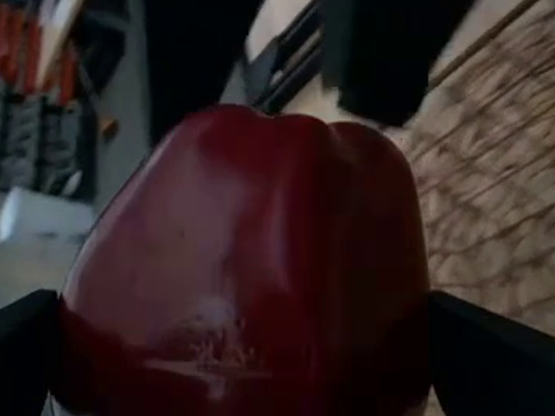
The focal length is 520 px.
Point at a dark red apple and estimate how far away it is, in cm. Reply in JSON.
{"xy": [241, 387], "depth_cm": 8.1}
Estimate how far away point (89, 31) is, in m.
3.873
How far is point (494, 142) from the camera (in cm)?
35.8
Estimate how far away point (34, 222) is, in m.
3.706
